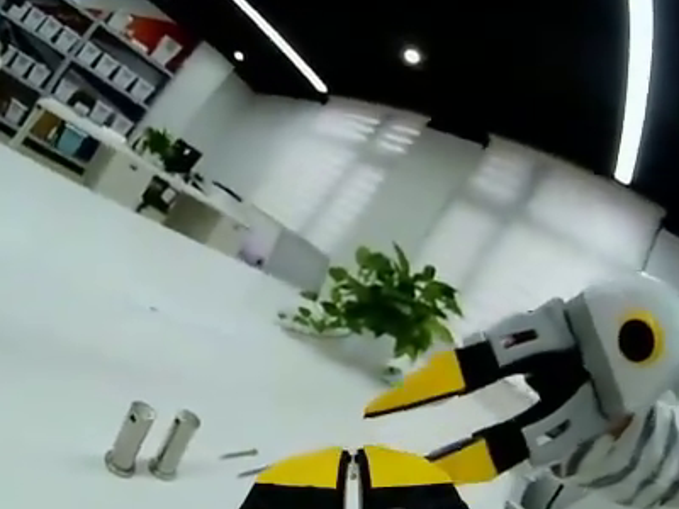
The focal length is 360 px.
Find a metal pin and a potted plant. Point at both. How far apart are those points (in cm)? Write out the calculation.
Metal pin: at (121, 460), depth ≈ 20.8 cm
Potted plant: at (392, 301), depth ≈ 96.9 cm
Difference in the image plane ≈ 31.2 cm
Depth difference = 96.9 - 20.8 = 76.1 cm
Straight-line distance = √(difference in the image plane² + depth difference²) = √(31.2² + 76.1²) = 82.2 cm
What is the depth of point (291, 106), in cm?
464.2
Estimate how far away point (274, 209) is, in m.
3.991
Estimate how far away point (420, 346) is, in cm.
106.8
